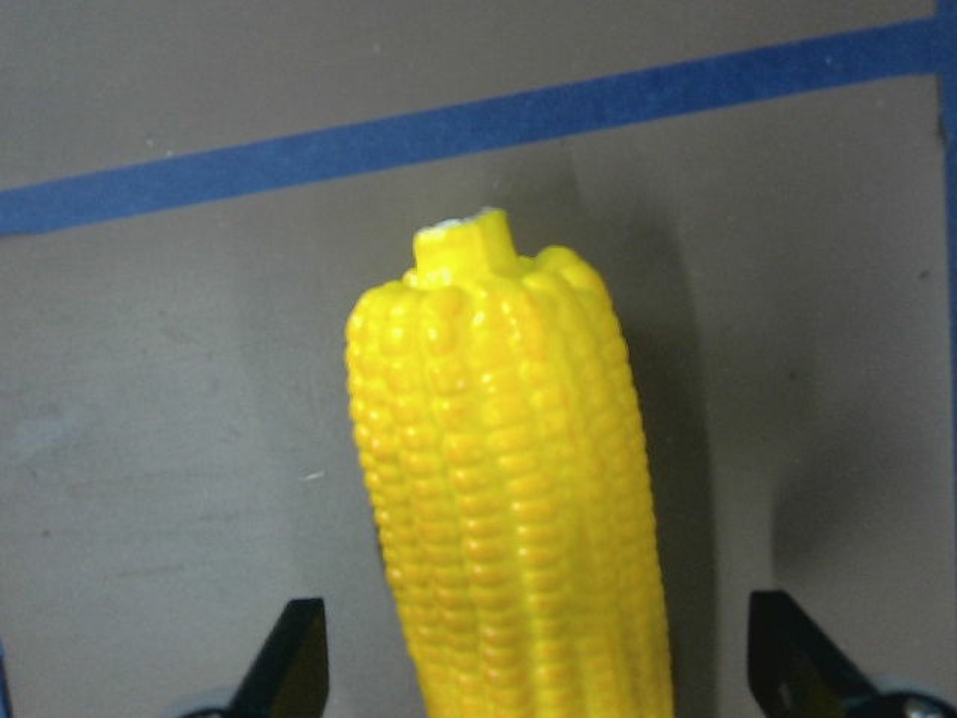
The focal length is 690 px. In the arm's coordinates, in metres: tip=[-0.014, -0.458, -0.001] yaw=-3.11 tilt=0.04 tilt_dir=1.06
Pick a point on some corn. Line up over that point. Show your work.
Corn: pixel (500, 440)
Going straight down, the gripper lands at: (532, 605)
Error right in the image ≈ -0.006 m
Error up in the image ≈ 0.053 m
Image right, in the arm's axes = (cos(yaw), sin(yaw)) = (cos(-3.11), sin(-3.11)) = (-1.000, -0.032)
Image up, in the arm's axes = (-sin(yaw), cos(yaw)) = (0.032, -1.000)
Move = error right × image right + error up × image up = -0.006 × (-1.000, -0.032) + 0.053 × (0.032, -1.000) = (0.008, -0.053) m
New position = tip + move = (-0.014, -0.458) + (0.008, -0.053) = (-0.006, -0.511) m
Length of the move = √(0.008² + (-0.053)²) = 0.054 m
Lined up before the move (within 0.02 m)? 0.054 ≥ 0.02, so no
